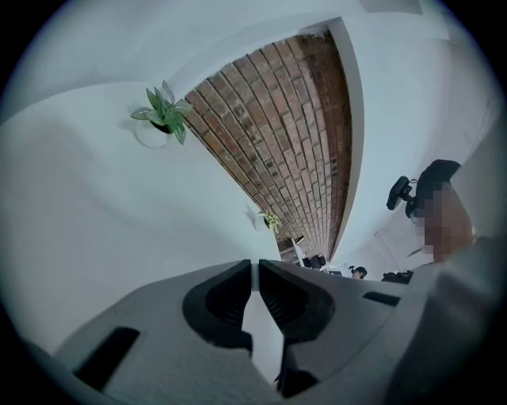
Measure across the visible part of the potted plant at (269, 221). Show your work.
Real span: about 7.1 cm
Endpoints: (259, 219), (278, 223)
Span in pixels = sqrt((278 - 259)^2 + (223 - 219)^2) = 19 px
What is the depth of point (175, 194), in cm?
17.7
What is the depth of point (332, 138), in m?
0.580
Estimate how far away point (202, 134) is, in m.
0.475
